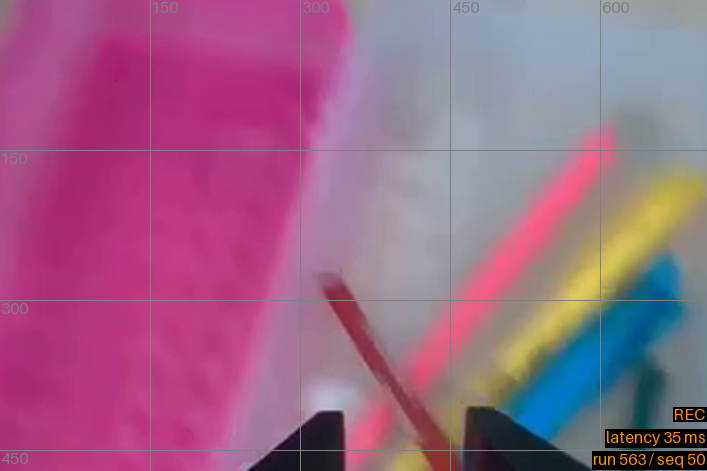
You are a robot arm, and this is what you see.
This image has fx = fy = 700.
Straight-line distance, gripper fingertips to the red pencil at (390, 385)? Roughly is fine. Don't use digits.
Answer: twelve centimetres
